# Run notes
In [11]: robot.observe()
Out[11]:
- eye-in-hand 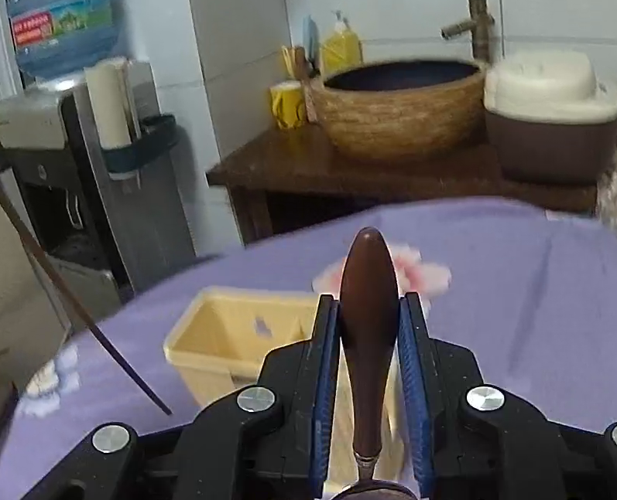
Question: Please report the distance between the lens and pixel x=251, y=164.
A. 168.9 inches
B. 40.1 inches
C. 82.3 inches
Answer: B

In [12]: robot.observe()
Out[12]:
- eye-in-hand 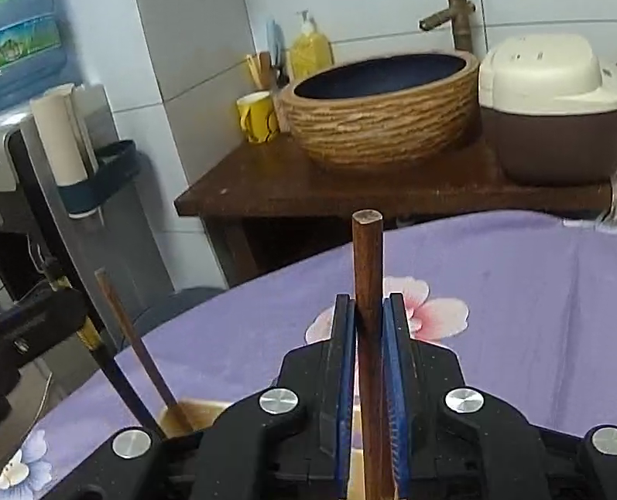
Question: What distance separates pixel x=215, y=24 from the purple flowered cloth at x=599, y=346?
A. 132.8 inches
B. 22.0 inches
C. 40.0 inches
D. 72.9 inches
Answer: C

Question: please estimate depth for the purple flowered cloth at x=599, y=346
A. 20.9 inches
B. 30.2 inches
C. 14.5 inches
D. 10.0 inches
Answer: C

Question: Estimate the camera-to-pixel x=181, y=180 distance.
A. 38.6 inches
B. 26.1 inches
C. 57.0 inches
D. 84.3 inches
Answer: A

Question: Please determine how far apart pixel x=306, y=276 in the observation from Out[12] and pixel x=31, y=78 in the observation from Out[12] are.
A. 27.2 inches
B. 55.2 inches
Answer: A

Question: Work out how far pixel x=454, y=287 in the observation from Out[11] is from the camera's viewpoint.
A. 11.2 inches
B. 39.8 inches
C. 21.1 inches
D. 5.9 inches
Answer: C

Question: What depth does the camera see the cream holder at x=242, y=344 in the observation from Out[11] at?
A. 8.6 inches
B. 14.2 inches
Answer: B

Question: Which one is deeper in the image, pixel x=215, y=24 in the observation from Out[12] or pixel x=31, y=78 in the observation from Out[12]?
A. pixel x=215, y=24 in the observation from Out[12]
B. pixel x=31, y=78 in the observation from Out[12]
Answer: A

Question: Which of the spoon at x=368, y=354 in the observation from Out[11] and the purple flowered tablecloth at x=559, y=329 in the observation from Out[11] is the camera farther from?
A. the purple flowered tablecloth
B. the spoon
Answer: A

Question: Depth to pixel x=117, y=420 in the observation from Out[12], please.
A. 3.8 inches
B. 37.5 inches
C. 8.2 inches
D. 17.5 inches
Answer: D

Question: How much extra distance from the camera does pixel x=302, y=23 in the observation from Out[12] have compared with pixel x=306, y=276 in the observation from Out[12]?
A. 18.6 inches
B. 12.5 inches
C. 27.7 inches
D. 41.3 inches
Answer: A

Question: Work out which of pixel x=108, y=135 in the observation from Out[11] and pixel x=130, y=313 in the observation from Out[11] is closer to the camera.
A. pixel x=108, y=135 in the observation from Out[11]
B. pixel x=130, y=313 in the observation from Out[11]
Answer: B

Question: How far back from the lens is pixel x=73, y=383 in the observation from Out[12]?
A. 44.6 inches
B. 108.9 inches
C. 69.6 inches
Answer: A

